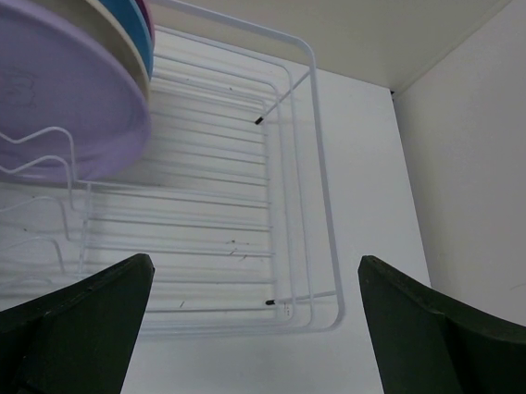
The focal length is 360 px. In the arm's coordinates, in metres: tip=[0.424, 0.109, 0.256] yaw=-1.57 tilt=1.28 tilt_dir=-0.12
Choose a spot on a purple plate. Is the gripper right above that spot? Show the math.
Purple plate: pixel (36, 75)
Going straight down, the gripper lands at: (172, 320)
Error right in the picture ≈ -0.127 m
Error up in the picture ≈ 0.141 m
Picture right, in the arm's axes = (cos(yaw), sin(yaw)) = (cos(-1.57), sin(-1.57)) = (0.001, -1.000)
Picture up, in the arm's axes = (-sin(yaw), cos(yaw)) = (1.000, 0.001)
Move = error right · picture right + error up · picture up = -0.127 · (0.001, -1.000) + 0.141 · (1.000, 0.001) = (0.141, 0.127) m
Target = tip + move = (0.424, 0.109) + (0.141, 0.127) = (0.565, 0.236) m
Length of the move = √(0.141² + 0.127²) = 0.190 m
Lined up (within 0.02 m)? 0.190 ≥ 0.02, so no
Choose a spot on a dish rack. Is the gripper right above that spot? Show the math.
Dish rack: pixel (224, 201)
Going straight down, the gripper lands at: (172, 320)
Error right in the picture ≈ 0.045 m
Error up in the picture ≈ 0.138 m
Picture right, in the arm's axes = (cos(yaw), sin(yaw)) = (cos(-1.57), sin(-1.57)) = (0.001, -1.000)
Picture up, in the arm's axes = (-sin(yaw), cos(yaw)) = (1.000, 0.001)
Move = error right · picture right + error up · picture up = 0.045 · (0.001, -1.000) + 0.138 · (1.000, 0.001) = (0.138, -0.045) m
Target = tip + move = (0.424, 0.109) + (0.138, -0.045) = (0.562, 0.064) m
Length of the move = √(0.138² + (-0.045)²) = 0.145 m
Lined up (within 0.02 m)? 0.145 ≥ 0.02, so no
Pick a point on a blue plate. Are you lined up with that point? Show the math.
Blue plate: pixel (142, 36)
Going straight down, the gripper lands at: (172, 320)
Error right in the picture ≈ -0.065 m
Error up in the picture ≈ 0.192 m
Picture right, in the arm's axes = (cos(yaw), sin(yaw)) = (cos(-1.57), sin(-1.57)) = (0.001, -1.000)
Picture up, in the arm's axes = (-sin(yaw), cos(yaw)) = (1.000, 0.001)
Move = error right · picture right + error up · picture up = -0.065 · (0.001, -1.000) + 0.192 · (1.000, 0.001) = (0.192, 0.065) m
Target = tip + move = (0.424, 0.109) + (0.192, 0.065) = (0.616, 0.174) m
Length of the move = √(0.192² + 0.065²) = 0.203 m
Lined up (within 0.02 m)? 0.203 ≥ 0.02, so no
